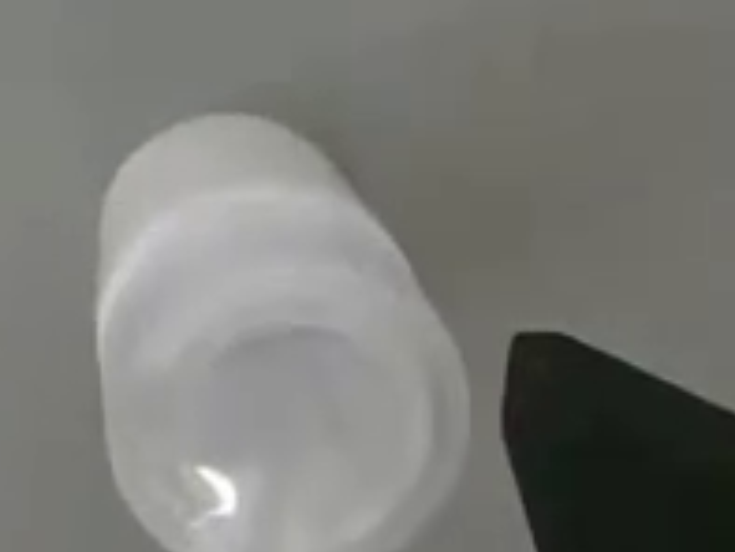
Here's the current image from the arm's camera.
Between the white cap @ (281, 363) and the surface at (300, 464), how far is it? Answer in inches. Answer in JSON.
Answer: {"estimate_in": 0.4}
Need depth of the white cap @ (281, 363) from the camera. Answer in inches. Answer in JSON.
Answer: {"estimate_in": 4.3}
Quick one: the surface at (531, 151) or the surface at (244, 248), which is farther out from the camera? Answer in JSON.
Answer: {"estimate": "surface at (531, 151)"}
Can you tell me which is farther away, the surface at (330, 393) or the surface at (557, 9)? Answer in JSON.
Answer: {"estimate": "surface at (557, 9)"}
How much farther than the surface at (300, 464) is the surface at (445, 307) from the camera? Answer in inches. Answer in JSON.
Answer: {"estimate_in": 2.5}
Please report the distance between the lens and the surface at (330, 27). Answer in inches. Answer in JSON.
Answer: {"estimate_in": 6.2}
